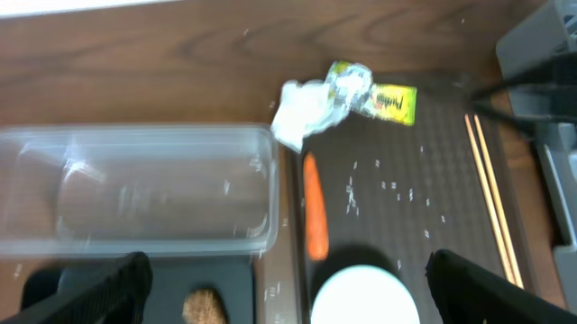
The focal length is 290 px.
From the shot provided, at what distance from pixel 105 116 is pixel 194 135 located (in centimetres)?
20.4

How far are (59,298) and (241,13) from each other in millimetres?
493

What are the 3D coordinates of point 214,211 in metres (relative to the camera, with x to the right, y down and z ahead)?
(-0.103, 0.066, 0.395)

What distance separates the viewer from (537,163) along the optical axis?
1.350ft

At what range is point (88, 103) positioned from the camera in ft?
1.433

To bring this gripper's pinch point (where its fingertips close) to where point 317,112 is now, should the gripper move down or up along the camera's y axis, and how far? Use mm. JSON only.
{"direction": "up", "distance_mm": 104}

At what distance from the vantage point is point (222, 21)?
471 millimetres

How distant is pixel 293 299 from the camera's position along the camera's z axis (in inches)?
14.54

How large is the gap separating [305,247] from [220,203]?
0.128 metres

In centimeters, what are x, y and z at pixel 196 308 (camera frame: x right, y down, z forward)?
(-11.1, 17.4, 34.5)

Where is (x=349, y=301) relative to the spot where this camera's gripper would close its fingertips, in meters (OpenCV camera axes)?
(0.072, 0.135, 0.257)

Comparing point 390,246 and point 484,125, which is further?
point 484,125

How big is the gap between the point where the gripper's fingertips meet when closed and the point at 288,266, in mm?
301

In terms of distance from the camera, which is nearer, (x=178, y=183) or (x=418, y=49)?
(x=178, y=183)

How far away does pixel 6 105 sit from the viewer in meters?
0.436

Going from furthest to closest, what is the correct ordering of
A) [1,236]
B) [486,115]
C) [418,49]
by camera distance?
[418,49]
[486,115]
[1,236]

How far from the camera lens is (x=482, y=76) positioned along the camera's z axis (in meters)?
0.446

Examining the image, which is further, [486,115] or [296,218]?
[486,115]

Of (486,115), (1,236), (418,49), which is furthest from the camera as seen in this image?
(418,49)

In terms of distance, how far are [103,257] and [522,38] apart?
642 millimetres

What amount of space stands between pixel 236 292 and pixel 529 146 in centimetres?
45.6

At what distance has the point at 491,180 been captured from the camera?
15.82 inches

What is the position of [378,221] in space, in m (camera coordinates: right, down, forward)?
(0.116, 0.080, 0.390)

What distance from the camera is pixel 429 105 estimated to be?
16.95 inches

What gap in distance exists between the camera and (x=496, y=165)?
0.407 m

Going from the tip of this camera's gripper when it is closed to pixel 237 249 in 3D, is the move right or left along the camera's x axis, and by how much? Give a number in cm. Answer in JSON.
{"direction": "left", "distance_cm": 5.8}
